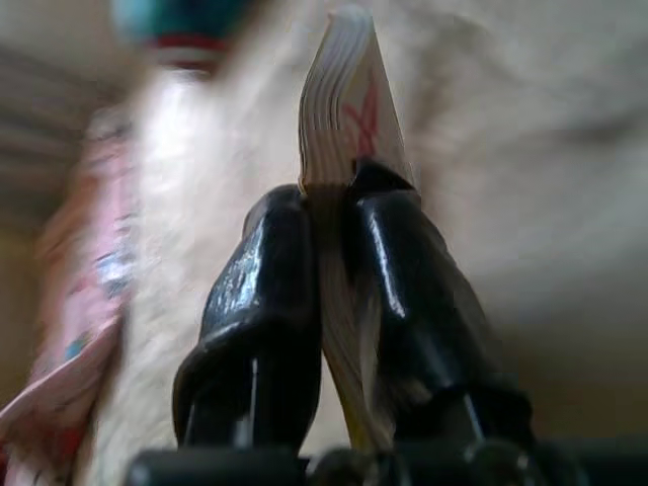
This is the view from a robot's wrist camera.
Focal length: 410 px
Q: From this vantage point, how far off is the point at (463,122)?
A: 13.0 inches
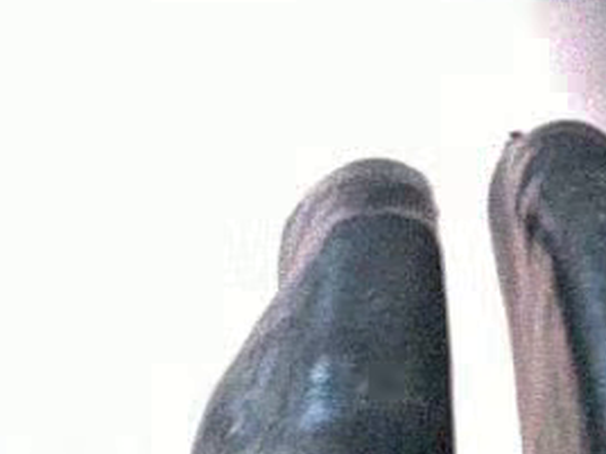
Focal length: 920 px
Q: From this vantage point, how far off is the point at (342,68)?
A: 15.7 inches
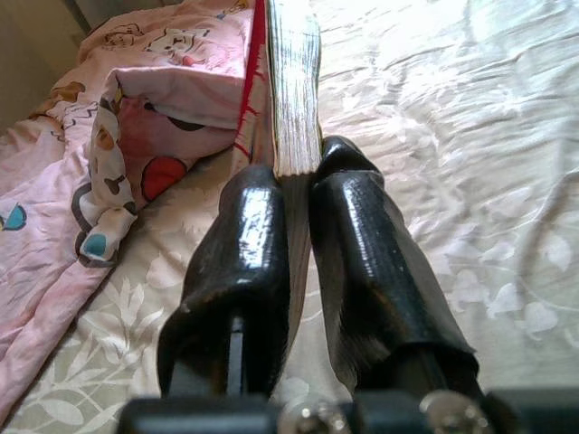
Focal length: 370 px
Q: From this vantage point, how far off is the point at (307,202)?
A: 3.1 inches
